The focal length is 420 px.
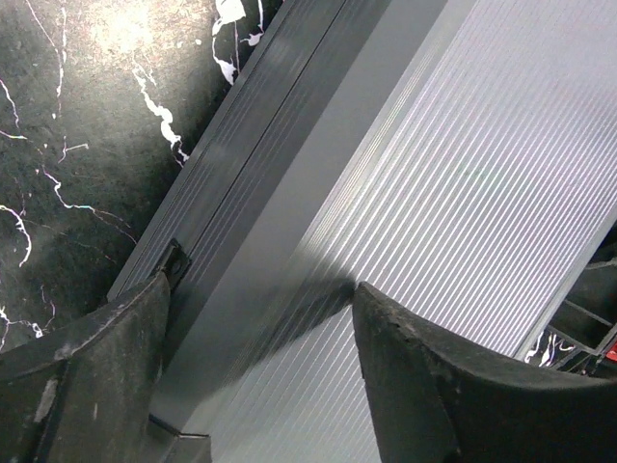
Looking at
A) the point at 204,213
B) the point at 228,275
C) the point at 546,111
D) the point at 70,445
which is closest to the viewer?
the point at 70,445

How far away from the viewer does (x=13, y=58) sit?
0.484ft

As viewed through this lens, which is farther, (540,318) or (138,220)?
(540,318)

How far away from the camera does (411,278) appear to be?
166mm

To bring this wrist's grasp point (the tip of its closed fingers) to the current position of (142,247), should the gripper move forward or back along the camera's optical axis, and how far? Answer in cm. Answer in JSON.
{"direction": "forward", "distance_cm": 3.8}

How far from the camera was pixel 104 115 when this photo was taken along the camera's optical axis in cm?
17.2

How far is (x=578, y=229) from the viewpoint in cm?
22.8

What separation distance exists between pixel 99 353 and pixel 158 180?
12.8 cm

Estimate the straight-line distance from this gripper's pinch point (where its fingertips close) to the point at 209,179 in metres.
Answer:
0.047

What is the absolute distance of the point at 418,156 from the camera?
0.146 meters

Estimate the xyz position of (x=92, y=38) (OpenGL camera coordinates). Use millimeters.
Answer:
(-88, 79, -160)

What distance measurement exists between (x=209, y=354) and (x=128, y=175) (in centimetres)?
10.1

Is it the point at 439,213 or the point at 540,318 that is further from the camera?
the point at 540,318

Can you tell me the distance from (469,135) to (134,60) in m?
0.139

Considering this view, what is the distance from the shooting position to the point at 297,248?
0.128m

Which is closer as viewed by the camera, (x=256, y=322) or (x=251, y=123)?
(x=256, y=322)

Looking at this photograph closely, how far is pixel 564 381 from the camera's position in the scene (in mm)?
67

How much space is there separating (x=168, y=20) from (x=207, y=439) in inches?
6.59

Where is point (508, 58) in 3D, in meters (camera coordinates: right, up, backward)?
(0.070, 0.061, -0.154)

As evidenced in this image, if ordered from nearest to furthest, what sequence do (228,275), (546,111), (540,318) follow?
(228,275) < (546,111) < (540,318)

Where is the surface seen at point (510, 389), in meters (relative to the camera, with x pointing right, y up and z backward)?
(0.025, -0.020, -0.055)

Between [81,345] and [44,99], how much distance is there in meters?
0.126

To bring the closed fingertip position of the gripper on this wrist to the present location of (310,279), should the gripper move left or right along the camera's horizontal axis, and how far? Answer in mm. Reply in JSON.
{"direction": "right", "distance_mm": 19}

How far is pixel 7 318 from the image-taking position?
0.576 ft

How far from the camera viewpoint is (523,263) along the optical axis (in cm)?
21.0

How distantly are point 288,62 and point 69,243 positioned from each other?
126mm

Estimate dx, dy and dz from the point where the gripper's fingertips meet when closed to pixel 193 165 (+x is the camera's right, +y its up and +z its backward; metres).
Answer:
(-0.034, 0.049, -0.035)
